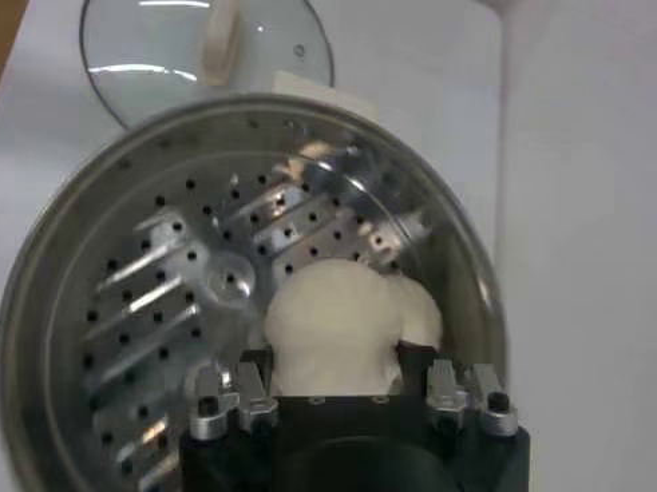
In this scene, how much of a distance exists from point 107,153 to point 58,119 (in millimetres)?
265

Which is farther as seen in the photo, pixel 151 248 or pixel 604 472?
pixel 604 472

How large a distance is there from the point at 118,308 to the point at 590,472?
43.1 cm

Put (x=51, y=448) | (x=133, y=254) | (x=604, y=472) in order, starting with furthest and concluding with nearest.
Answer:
(x=604, y=472)
(x=133, y=254)
(x=51, y=448)

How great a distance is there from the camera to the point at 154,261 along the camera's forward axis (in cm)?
30.4

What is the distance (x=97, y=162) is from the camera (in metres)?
0.240

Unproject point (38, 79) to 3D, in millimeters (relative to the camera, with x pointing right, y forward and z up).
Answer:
(-301, 448, 172)

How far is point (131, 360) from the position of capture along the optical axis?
0.283m

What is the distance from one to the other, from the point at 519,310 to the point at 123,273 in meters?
0.456

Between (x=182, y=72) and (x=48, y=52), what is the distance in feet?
0.447

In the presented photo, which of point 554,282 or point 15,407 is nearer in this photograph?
point 15,407

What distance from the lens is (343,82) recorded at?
564mm

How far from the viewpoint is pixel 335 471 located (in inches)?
5.02

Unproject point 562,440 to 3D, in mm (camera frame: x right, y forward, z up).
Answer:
(233, 438, -194)

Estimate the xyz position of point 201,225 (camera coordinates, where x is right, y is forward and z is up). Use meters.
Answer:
(-0.093, 0.320, 0.015)

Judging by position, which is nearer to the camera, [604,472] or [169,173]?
[169,173]

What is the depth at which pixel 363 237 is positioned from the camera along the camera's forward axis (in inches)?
14.07

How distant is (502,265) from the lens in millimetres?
581

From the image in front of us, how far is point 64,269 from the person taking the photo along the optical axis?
0.904 feet

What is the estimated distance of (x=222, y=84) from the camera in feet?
1.661

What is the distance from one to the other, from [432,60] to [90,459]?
0.605 m

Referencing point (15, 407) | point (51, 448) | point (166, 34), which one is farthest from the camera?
point (166, 34)

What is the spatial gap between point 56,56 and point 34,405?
15.35 inches
